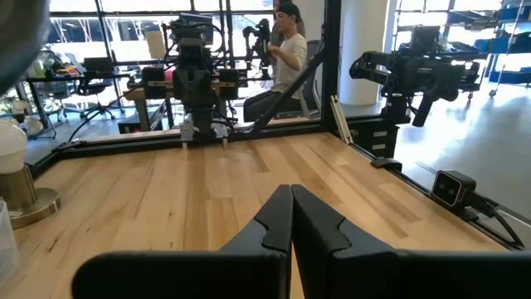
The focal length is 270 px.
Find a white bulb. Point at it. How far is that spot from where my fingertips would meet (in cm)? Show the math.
Where the fingertips would meet: pixel (292, 199), depth ~ 11.0 cm
White bulb: pixel (13, 139), depth ~ 39.8 cm
Forward = object depth - fingertip depth = 39.8 - 11.0 = 28.8 cm
Right of the fingertips ~ -39.0 cm
Down from the fingertips ~ -3.7 cm
Distance = sqrt(forward**2 + right**2 + down**2) = sqrt(28.8**2 + (-39.0)**2 + (-3.7)**2) = 48.6 cm
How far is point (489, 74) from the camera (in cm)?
456.2
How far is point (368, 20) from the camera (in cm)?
384.7
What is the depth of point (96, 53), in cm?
365.8
